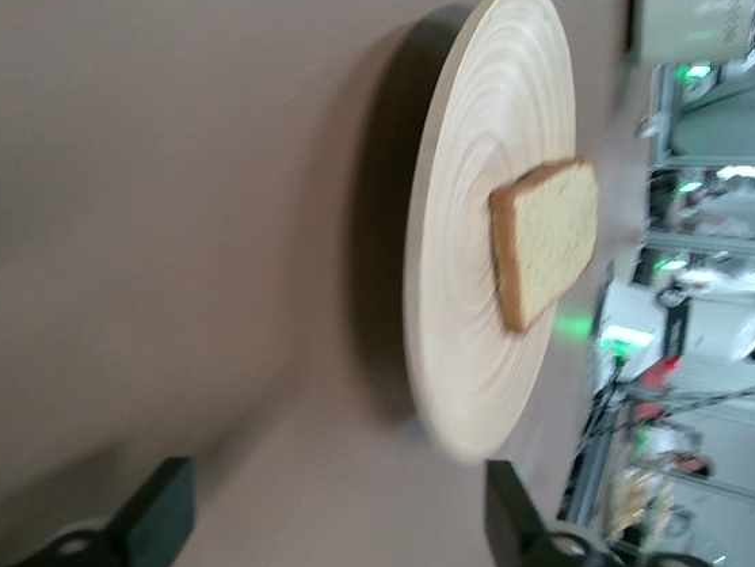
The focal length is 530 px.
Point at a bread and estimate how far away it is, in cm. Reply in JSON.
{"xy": [542, 213], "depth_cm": 37.4}
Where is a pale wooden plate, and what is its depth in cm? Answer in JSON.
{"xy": [500, 115], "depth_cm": 33.0}
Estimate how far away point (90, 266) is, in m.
0.143
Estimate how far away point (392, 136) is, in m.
0.269
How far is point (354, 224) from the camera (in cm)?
25.0
